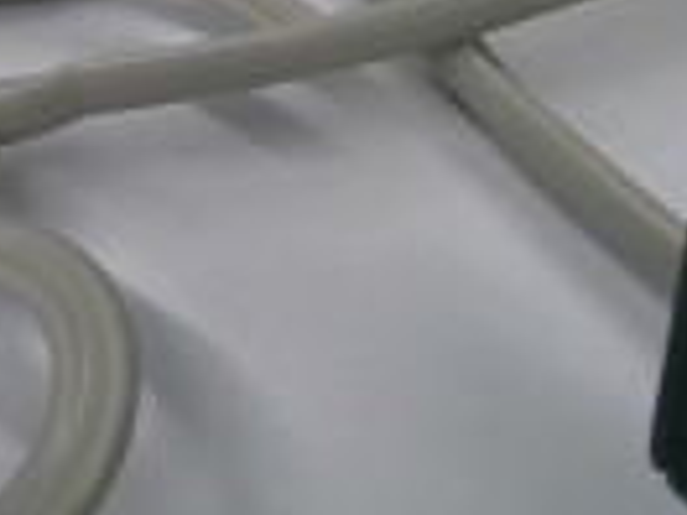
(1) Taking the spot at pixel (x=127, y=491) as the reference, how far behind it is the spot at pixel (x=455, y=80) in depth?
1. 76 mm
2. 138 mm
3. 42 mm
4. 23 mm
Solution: 3
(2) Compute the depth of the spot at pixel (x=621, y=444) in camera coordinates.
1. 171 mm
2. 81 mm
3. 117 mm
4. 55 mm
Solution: 1
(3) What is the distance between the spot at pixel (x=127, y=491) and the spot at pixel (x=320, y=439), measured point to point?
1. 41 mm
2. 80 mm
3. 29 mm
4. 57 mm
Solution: 3
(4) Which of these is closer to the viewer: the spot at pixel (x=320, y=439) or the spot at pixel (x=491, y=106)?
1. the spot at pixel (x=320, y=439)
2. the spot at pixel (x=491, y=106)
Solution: 1
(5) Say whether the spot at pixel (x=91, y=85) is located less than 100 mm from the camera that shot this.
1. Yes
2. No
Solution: 2
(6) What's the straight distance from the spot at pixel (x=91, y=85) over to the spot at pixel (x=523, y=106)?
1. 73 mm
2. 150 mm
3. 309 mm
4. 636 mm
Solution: 1
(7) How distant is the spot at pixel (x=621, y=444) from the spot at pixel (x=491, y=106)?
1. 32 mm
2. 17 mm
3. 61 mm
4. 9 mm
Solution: 3
